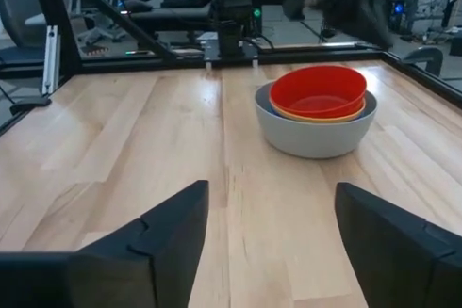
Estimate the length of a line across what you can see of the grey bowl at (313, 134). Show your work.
Physical span: about 13.9 cm
Edge pixels: (257, 117), (368, 128)
Span in pixels = sqrt((368 - 257)^2 + (128 - 117)^2) = 112 px
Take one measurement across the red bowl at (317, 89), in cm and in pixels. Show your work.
Physical span: about 12.3 cm
Edge pixels: (269, 93), (365, 93)
Span in pixels = 365 - 269 = 96 px
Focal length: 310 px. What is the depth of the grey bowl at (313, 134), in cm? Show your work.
Depth = focal length * physical span / span in pixels = 310 * 13.9 / 112 = 38.5 cm
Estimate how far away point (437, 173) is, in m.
0.37
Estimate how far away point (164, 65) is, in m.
0.71
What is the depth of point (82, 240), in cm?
28.6
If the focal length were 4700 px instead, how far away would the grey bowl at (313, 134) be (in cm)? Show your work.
Depth = focal length * physical span / span in pixels = 4700 * 13.9 / 112 = 583.3 cm
